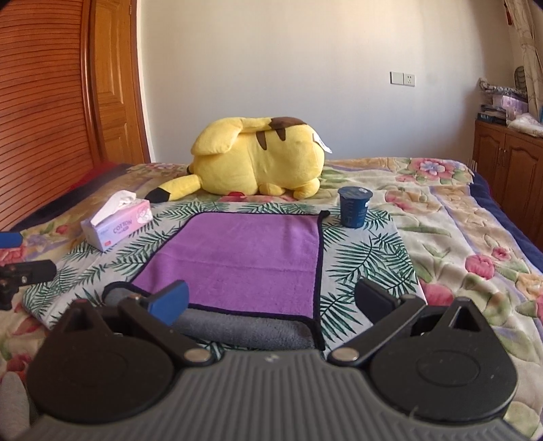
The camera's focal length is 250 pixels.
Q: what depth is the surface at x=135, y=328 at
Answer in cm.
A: 7.0cm.
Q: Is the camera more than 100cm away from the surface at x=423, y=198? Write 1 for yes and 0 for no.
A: 0
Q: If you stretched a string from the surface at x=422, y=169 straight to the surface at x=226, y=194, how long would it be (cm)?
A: 67.9cm.
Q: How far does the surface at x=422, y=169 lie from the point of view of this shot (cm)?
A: 77.5cm.
